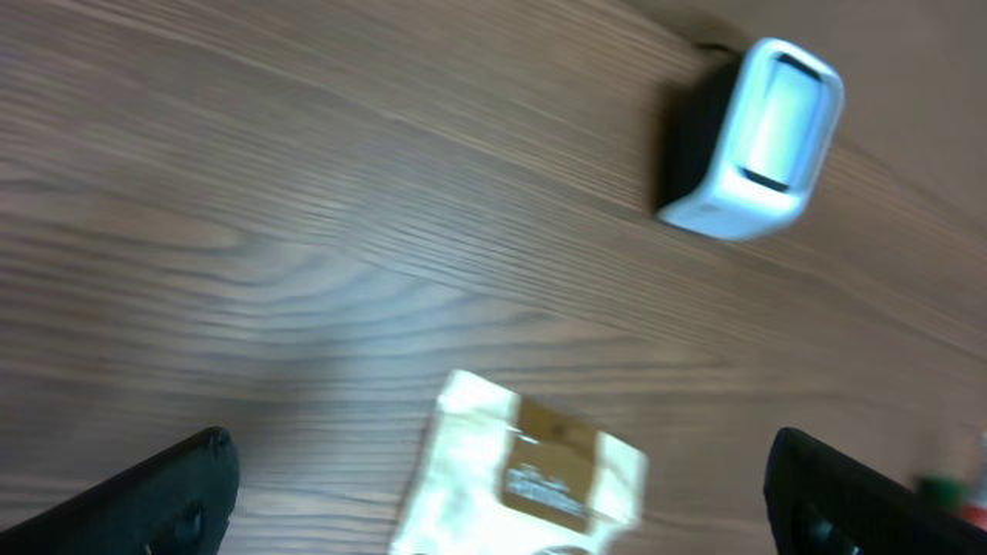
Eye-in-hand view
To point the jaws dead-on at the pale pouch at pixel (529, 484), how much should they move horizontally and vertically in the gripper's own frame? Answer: 2.1 cm to the right; 16.3 cm down
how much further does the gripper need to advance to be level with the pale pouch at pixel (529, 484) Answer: 13.7 cm
